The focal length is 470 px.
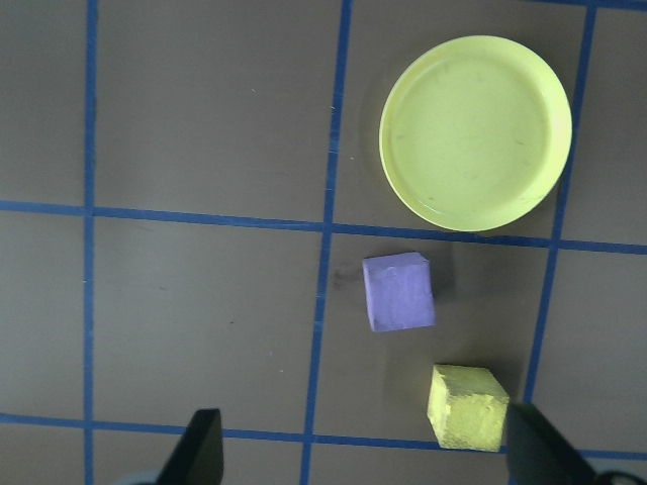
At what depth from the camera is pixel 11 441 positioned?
52.0cm

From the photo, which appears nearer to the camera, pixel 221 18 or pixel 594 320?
pixel 221 18

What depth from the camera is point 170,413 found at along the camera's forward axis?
1.689 feet

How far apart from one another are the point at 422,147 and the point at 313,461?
1.195 feet

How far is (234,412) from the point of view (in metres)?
0.515

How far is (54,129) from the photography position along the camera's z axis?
0.461 m

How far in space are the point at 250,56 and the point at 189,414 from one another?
0.384 m

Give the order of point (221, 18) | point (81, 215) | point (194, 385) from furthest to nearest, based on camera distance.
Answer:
1. point (194, 385)
2. point (81, 215)
3. point (221, 18)

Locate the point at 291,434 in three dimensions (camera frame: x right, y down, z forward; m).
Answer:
(-0.040, 0.215, 0.521)

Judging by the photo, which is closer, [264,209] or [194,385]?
[264,209]

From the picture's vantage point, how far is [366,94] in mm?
457

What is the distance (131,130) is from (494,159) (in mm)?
361

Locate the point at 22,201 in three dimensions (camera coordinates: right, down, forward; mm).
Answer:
(-309, -41, 473)

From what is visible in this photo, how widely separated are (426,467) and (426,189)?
315 mm

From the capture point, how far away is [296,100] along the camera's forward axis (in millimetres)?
457

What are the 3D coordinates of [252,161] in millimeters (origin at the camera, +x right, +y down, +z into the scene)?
(-75, -81, 467)

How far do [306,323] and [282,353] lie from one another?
42 millimetres

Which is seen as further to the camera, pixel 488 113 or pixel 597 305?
pixel 597 305

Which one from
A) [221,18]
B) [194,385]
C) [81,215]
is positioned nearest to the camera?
[221,18]

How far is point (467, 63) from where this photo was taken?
0.450m

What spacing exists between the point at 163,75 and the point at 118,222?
15.4 cm

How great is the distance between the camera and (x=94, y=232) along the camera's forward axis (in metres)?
0.479

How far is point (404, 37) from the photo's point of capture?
448 mm
